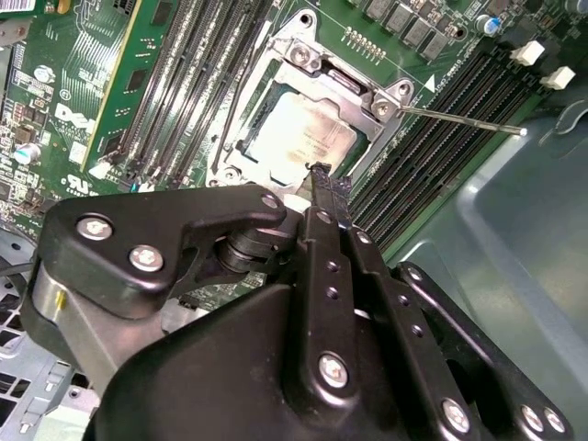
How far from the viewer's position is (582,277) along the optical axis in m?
0.131

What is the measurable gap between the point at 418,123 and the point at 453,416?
0.489 feet

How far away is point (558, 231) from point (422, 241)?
7.6 cm

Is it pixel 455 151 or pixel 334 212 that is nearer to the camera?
pixel 334 212

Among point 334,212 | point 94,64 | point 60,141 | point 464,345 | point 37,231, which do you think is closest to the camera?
point 464,345

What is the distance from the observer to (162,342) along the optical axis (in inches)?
2.49

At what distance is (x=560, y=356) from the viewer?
0.407 feet

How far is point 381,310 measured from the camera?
90 millimetres

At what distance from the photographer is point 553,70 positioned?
0.511 feet

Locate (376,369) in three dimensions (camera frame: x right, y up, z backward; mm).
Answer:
(18, -32, -78)

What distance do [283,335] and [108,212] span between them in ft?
0.148

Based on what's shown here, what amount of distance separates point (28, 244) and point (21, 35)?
0.502ft

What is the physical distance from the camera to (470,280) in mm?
173

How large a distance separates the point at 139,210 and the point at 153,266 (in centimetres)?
1.9

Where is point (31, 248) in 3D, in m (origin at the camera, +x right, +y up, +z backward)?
(-0.176, -0.020, -0.243)

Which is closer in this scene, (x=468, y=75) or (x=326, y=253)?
(x=326, y=253)

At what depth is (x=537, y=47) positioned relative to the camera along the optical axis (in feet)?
0.489

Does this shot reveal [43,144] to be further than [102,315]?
Yes

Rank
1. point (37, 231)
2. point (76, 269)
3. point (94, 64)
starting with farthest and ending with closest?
point (37, 231) > point (94, 64) > point (76, 269)

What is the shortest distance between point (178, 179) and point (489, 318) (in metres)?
0.165

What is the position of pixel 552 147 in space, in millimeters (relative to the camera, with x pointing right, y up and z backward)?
(121, 33, -167)

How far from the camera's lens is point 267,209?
11.0cm

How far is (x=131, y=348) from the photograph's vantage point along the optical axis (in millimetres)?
65
